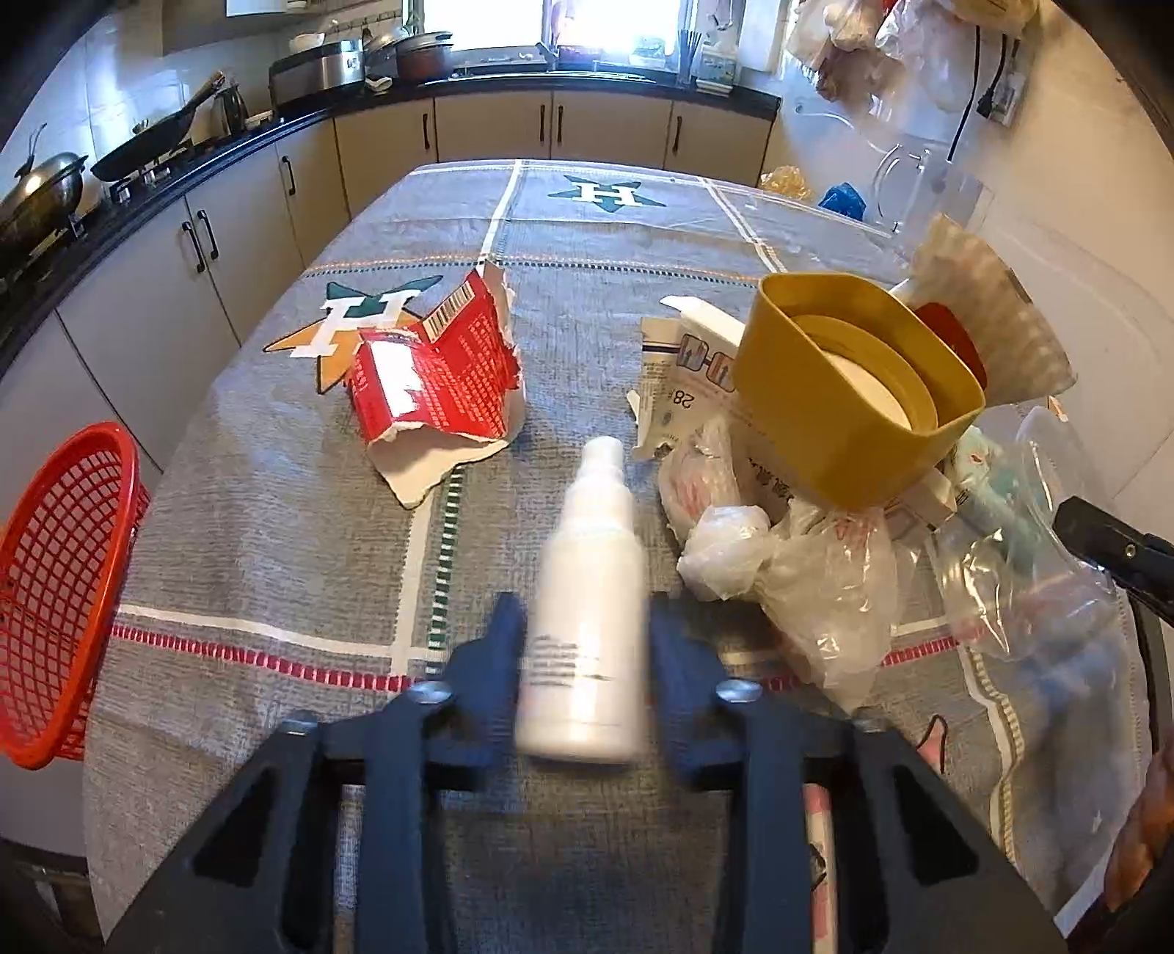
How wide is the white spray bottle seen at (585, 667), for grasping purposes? 27 mm
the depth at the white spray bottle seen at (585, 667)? 94 mm
